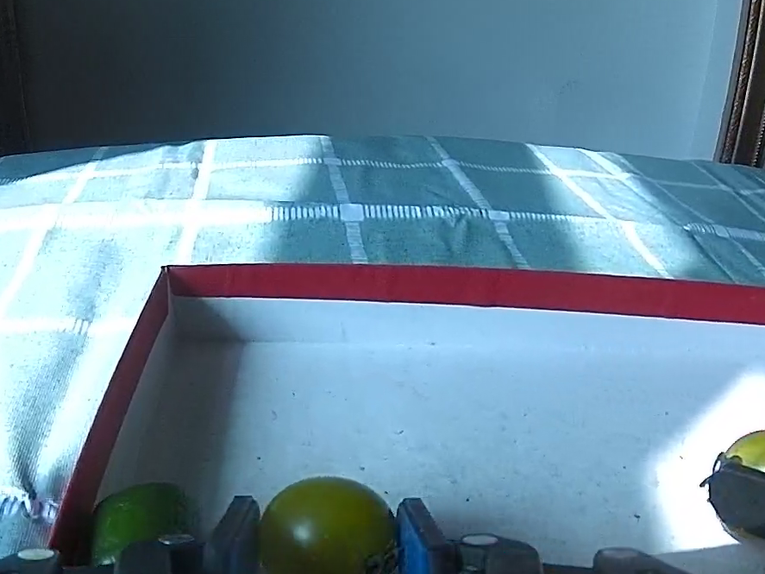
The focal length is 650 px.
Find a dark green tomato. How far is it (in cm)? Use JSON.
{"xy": [322, 533], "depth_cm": 13.4}
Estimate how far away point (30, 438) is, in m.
0.21
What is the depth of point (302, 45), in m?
0.95
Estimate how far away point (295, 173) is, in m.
0.43
